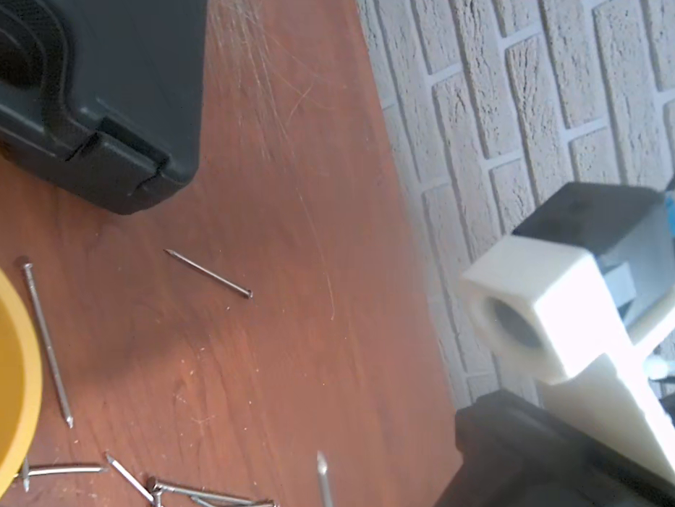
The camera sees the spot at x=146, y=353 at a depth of 26.2 cm.
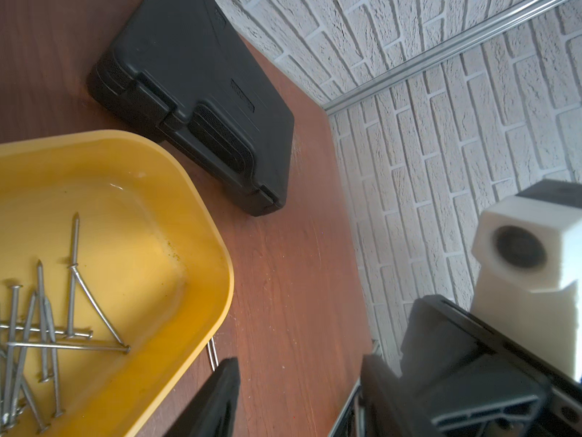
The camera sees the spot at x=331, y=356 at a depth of 49.6 cm.
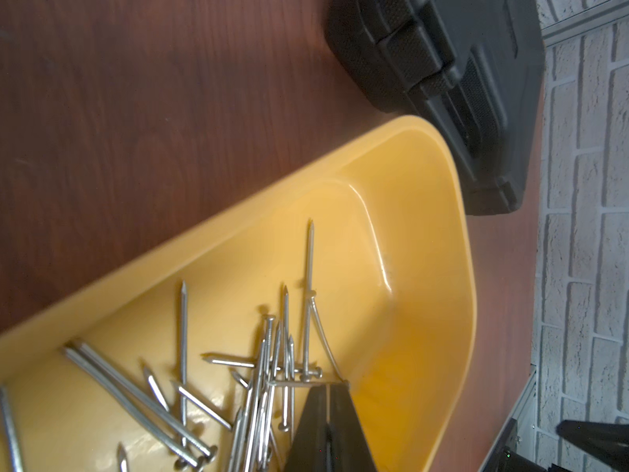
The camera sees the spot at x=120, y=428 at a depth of 10.7 cm.
